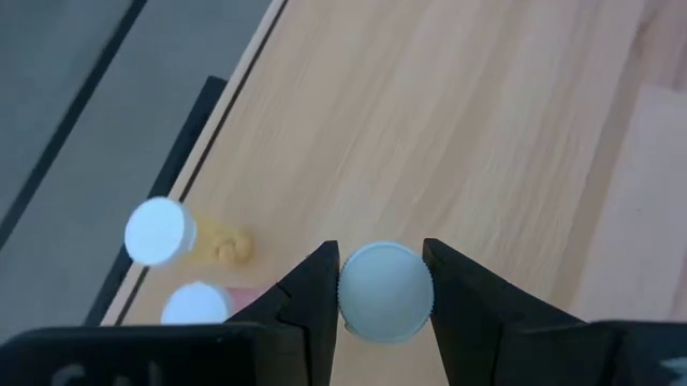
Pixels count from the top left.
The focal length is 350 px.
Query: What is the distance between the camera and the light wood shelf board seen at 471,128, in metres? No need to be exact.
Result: 0.18 metres.
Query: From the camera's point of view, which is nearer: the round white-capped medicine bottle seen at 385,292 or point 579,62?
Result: The round white-capped medicine bottle seen at 385,292.
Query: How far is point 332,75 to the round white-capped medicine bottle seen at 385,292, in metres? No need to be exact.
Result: 0.15 metres.
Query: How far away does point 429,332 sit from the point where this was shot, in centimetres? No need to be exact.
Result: 16 centimetres.
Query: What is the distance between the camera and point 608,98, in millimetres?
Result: 171 millimetres.
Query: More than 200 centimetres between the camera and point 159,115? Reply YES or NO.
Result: NO.
